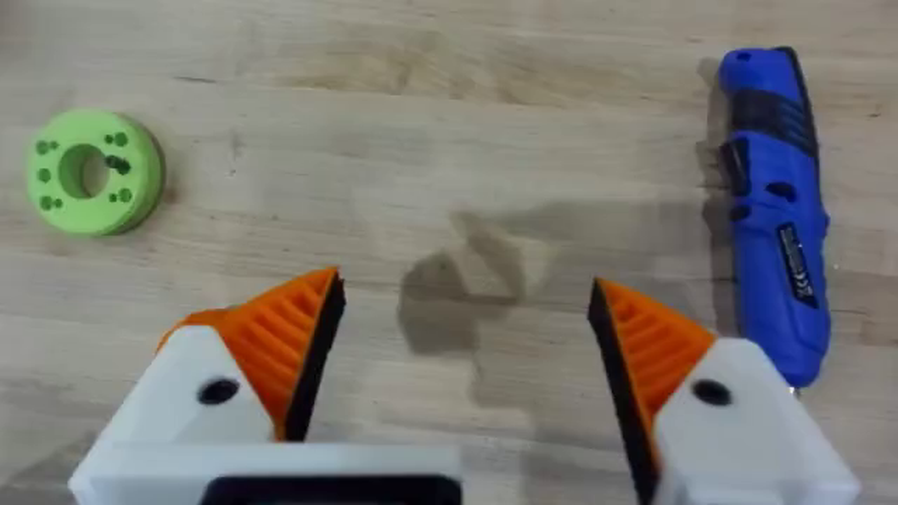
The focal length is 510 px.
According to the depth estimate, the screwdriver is 302 millimetres from the camera.
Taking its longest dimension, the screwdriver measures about 202 millimetres.
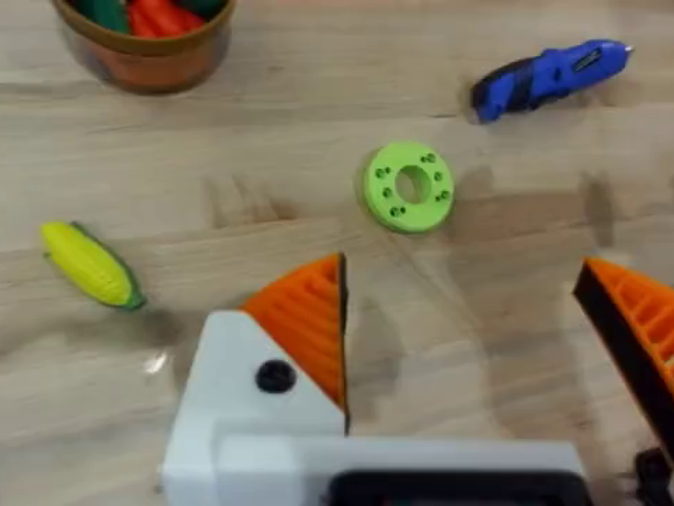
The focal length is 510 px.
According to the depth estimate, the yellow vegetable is 380 millimetres from the camera.
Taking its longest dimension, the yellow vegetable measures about 95 millimetres.
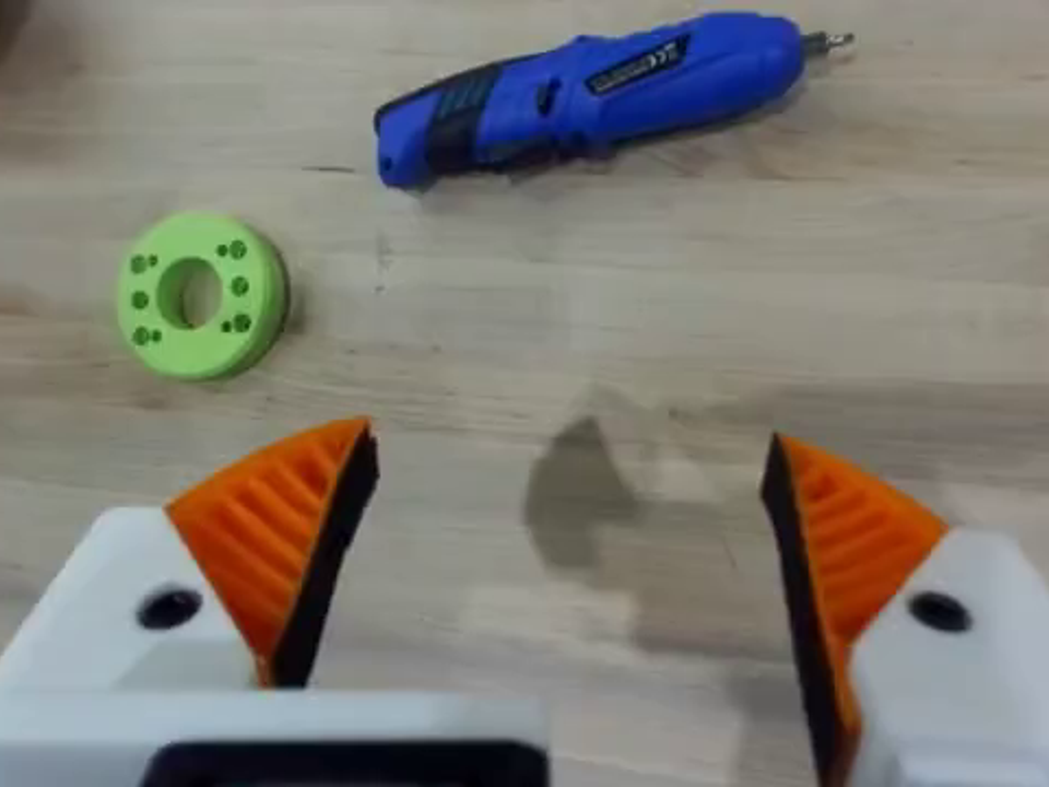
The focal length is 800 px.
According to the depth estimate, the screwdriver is 363 millimetres from the camera.
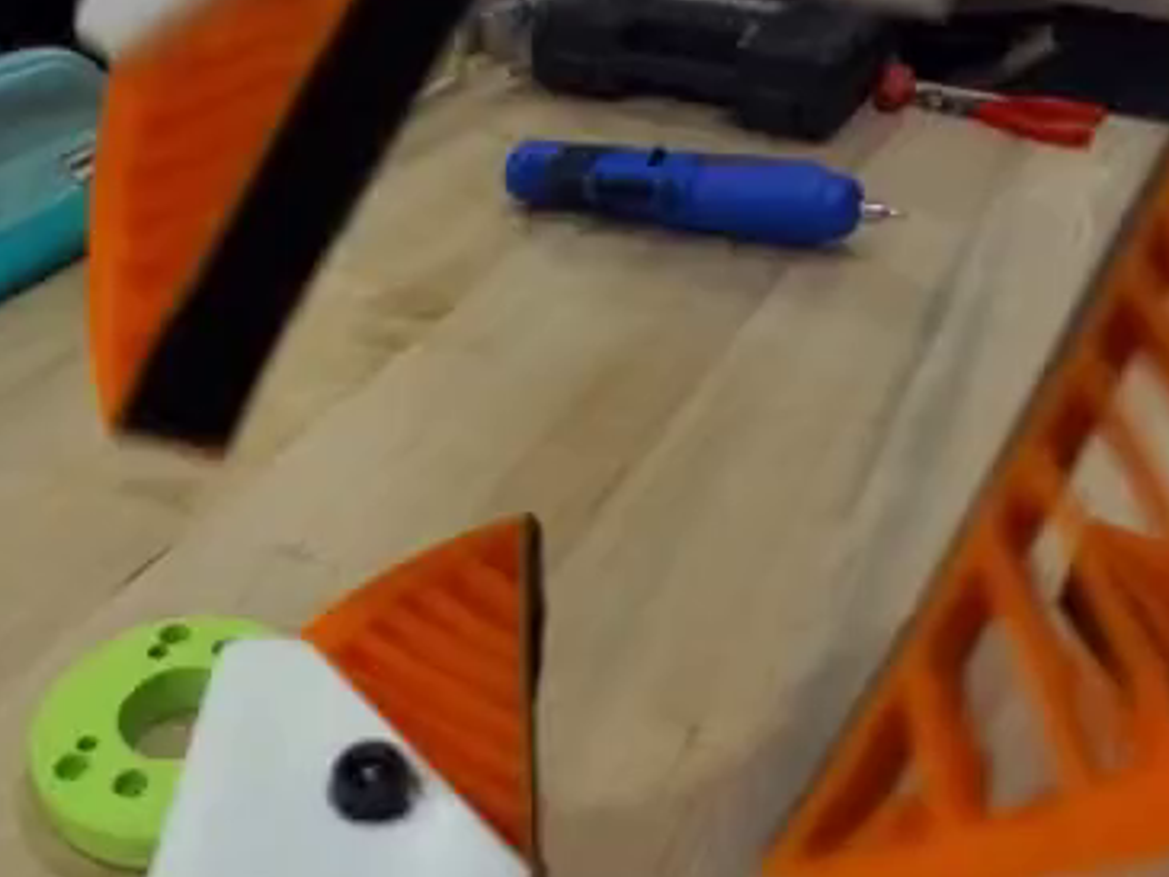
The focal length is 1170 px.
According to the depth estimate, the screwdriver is 657 millimetres from the camera.
